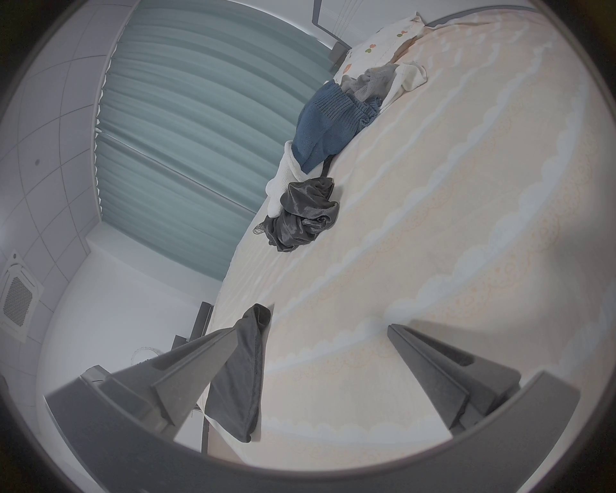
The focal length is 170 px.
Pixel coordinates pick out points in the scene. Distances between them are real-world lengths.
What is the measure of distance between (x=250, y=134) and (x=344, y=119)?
137.0cm

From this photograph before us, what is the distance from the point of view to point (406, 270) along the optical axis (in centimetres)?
11.2

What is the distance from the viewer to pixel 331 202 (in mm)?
245

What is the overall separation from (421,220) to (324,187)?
0.173 meters

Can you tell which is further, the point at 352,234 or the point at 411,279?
the point at 352,234

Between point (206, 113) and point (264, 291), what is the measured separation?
167.7 centimetres

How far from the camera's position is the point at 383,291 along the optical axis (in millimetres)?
122

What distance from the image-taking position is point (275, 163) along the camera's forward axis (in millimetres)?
1461

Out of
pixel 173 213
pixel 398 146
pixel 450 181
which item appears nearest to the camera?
pixel 450 181

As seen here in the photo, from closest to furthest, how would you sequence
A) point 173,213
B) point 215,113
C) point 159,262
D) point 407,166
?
1. point 407,166
2. point 215,113
3. point 173,213
4. point 159,262

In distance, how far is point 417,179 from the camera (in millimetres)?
132

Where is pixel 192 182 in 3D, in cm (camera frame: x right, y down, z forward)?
(-124.4, -70.0, 151.2)

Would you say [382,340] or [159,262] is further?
[159,262]

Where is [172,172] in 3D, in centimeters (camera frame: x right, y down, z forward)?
(-146.3, -80.2, 140.4)

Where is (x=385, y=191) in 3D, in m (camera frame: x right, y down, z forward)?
(0.085, -0.060, 0.166)

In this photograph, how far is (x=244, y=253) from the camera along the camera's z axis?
0.933 m

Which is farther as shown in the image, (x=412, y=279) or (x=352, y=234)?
(x=352, y=234)

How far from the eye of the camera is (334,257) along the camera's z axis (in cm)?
19.7

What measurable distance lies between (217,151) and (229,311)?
1484 millimetres

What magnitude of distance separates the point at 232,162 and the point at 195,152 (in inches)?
15.66

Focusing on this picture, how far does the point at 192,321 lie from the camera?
2.202 metres

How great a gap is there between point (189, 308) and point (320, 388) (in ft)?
9.949

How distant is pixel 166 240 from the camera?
202.2 cm
